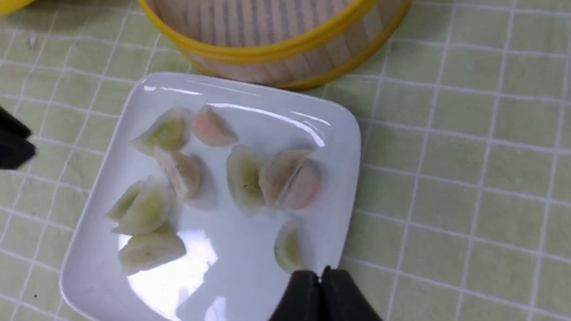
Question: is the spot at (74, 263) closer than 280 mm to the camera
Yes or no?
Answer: no

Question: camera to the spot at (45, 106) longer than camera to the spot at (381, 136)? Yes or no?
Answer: yes

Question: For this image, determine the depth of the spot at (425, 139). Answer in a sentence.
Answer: The spot at (425, 139) sits 398 mm from the camera.

